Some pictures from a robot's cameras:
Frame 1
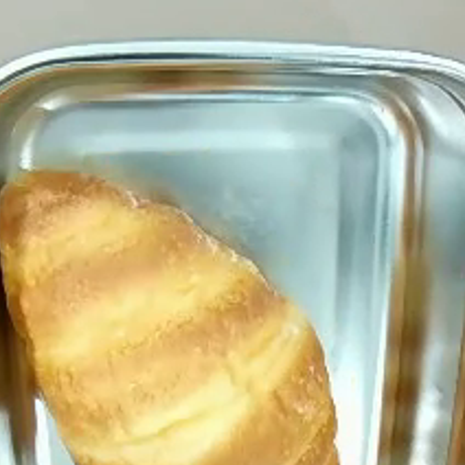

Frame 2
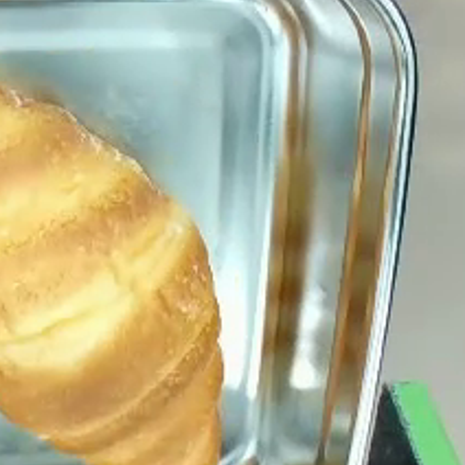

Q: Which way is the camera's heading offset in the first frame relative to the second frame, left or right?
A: left
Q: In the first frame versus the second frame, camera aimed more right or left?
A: left
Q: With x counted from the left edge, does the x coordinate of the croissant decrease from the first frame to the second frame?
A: yes
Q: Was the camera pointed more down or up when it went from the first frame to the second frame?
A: down
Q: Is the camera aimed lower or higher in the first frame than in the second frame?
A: higher
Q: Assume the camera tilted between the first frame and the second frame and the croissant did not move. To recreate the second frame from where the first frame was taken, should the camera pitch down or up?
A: down
